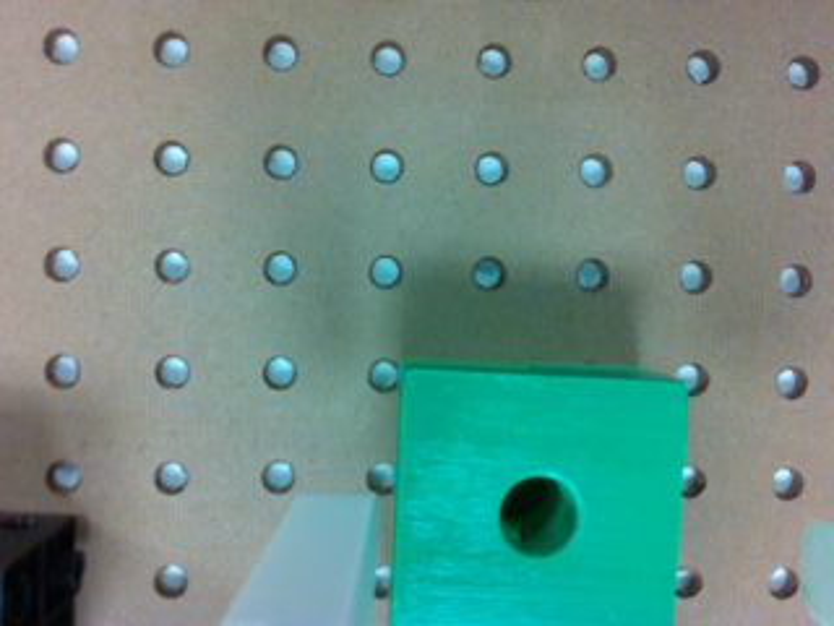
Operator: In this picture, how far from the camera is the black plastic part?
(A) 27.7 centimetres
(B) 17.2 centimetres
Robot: B
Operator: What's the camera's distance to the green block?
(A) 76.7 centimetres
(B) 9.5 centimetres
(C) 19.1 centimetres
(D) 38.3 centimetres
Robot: C
